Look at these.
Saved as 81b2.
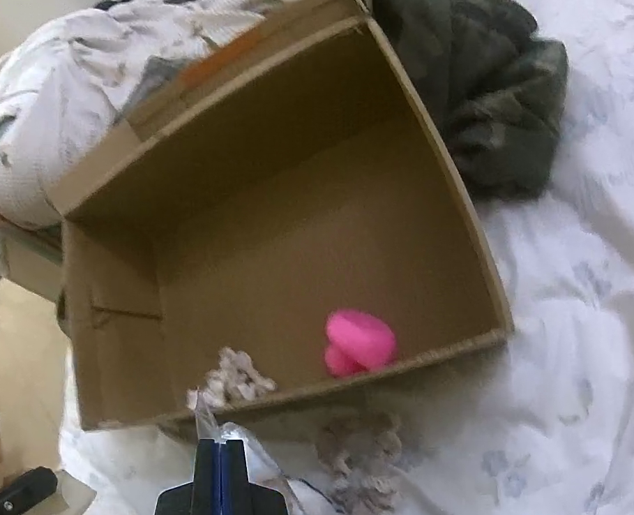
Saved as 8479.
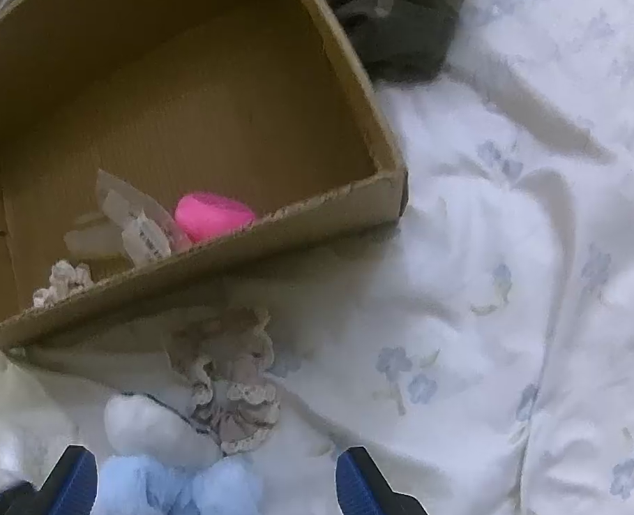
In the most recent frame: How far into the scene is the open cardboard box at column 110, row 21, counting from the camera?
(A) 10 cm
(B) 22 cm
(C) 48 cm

B

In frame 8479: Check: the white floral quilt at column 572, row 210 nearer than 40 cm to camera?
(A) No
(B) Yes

B

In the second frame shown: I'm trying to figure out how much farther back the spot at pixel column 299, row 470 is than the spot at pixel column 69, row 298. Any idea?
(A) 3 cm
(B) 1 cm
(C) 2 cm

A

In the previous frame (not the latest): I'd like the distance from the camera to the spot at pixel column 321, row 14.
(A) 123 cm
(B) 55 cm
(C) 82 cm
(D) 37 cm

D

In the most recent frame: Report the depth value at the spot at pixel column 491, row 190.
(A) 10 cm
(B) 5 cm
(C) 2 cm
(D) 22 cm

D

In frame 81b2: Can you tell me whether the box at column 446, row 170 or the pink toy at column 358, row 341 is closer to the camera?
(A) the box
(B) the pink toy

A

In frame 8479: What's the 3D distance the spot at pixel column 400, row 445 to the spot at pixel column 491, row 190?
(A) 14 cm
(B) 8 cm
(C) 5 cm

A

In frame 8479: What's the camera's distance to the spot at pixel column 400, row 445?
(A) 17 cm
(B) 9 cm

A

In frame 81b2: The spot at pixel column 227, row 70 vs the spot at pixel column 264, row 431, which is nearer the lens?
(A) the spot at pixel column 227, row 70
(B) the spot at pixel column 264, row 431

B

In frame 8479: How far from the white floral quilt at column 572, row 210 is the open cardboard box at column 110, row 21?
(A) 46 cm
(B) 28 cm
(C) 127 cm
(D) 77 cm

B

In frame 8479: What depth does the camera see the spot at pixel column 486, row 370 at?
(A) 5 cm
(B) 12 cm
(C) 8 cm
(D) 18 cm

D

